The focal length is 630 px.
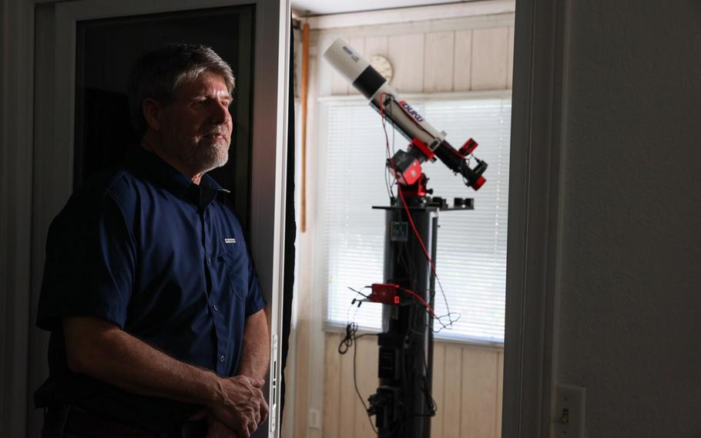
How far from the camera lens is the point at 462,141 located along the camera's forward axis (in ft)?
10.9

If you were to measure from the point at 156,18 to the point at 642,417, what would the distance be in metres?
1.49

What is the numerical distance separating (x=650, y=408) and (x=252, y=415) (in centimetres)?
89

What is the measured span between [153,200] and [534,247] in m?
0.86

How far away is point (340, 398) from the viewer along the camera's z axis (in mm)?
3617

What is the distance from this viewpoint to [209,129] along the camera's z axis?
62.2 inches

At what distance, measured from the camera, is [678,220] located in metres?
1.14

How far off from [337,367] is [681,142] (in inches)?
109

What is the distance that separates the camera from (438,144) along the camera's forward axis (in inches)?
102

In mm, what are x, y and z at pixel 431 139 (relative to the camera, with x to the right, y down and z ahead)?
(332, -323, 2559)

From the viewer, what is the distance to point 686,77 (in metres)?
1.13

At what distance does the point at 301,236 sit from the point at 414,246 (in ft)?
4.27

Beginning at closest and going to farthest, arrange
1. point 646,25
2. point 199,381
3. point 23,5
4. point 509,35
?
point 646,25, point 199,381, point 23,5, point 509,35

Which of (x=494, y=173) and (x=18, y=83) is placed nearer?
(x=18, y=83)

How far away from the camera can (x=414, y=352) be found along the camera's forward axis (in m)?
2.49

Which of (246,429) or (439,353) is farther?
(439,353)

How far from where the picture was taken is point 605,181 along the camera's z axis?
1.19 metres

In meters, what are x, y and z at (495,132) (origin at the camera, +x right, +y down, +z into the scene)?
(0.75, -0.45, 3.24)

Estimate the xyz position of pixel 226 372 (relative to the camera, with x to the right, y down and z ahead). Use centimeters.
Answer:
(-31, 38, 155)

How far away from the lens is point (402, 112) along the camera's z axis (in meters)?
2.56

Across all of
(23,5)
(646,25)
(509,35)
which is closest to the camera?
(646,25)

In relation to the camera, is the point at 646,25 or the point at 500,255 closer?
the point at 646,25

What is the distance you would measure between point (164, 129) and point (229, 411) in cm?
71
